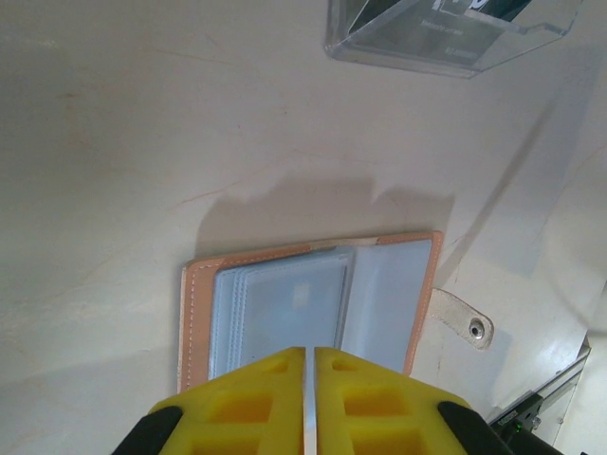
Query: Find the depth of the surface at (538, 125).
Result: Approximately 272mm.
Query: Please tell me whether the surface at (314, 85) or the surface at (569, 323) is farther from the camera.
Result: The farther one is the surface at (569, 323).
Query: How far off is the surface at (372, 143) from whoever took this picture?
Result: 177mm or so.
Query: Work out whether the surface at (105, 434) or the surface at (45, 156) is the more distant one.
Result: The surface at (105, 434), I'd say.
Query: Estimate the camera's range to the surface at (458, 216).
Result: It's roughly 244mm from the lens.
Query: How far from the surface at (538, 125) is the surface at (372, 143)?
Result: Around 173mm, point to point.
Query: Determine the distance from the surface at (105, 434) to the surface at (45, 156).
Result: ~105mm
